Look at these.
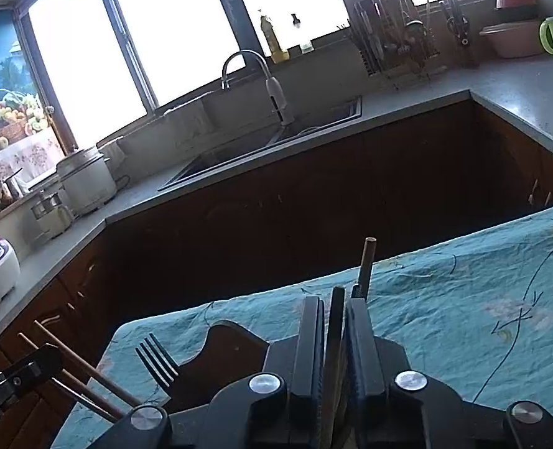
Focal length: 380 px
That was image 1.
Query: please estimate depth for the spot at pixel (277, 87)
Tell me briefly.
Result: Depth: 1.50 meters.
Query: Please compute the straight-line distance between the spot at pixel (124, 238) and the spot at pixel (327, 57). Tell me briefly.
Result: Approximately 1.13 meters.
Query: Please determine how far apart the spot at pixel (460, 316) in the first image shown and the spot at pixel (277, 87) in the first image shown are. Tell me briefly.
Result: Roughly 1.33 meters.
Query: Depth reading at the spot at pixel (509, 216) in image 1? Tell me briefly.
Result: Estimated at 0.92 meters.
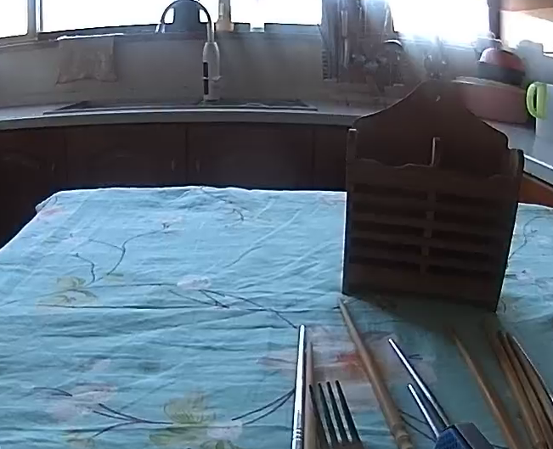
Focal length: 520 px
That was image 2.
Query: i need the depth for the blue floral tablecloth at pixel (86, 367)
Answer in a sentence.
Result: That's 0.31 meters.
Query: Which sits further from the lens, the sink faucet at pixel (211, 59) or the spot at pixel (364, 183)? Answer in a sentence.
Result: The more distant is the sink faucet at pixel (211, 59).
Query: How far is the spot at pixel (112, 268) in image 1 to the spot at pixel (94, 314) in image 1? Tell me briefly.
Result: Straight line: 0.22 meters.
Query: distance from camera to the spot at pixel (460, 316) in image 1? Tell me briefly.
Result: Estimated at 0.36 meters.
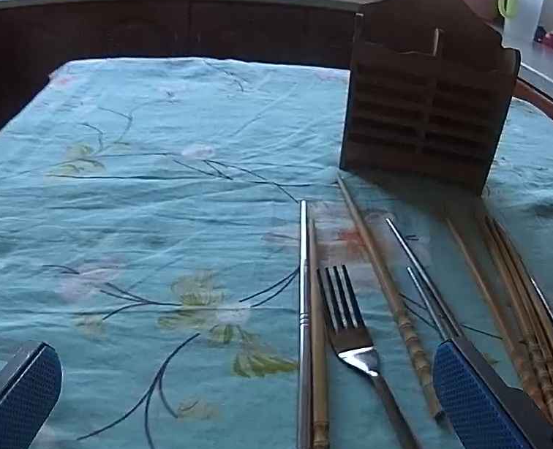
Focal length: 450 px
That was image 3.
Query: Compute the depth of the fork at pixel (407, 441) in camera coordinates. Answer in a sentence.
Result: It's roughly 0.18 meters from the lens.
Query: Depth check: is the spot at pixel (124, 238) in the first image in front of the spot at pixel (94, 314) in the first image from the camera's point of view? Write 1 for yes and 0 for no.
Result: 0
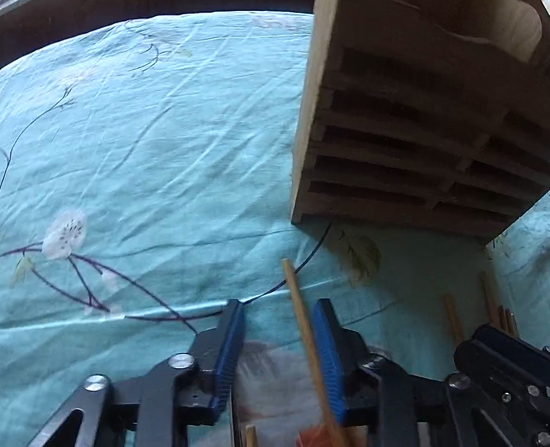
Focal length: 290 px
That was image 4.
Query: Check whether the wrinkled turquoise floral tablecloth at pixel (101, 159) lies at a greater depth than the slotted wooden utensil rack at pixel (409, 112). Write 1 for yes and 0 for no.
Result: 1
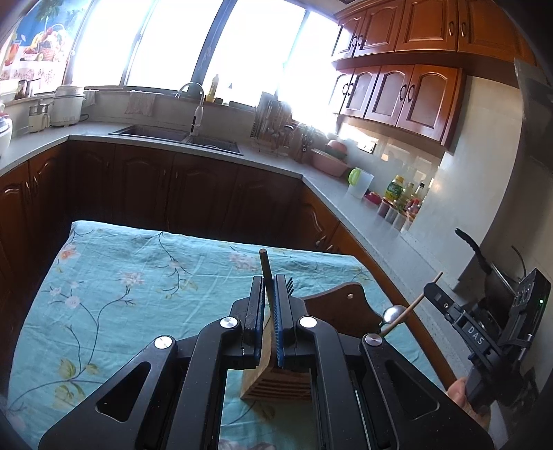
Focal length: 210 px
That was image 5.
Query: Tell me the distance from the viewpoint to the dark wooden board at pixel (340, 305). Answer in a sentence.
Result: The depth is 0.20 meters.
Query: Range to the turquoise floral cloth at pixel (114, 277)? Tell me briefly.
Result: Approximately 0.30 meters.
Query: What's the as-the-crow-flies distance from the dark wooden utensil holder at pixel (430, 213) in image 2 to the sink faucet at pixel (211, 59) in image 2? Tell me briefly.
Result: About 1.49 meters apart.
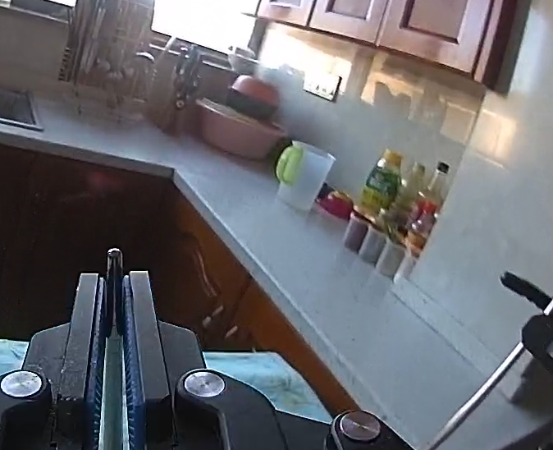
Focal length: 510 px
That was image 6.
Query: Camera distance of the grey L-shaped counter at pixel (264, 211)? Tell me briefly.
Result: 1.25 meters.
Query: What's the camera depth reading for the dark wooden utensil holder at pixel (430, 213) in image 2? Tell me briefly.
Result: Somewhere near 0.41 meters.
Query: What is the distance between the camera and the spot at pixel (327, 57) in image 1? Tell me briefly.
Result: Maybe 1.50 meters.
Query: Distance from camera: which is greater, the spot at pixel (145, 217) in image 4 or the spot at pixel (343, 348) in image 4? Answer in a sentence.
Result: The spot at pixel (145, 217) in image 4 is further.
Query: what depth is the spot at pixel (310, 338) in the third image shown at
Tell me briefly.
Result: 0.23 meters or so.
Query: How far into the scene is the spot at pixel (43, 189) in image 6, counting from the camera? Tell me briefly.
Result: Close to 1.13 meters.
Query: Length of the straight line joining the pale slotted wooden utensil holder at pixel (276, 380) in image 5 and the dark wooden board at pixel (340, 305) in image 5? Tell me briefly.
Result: 0.10 meters
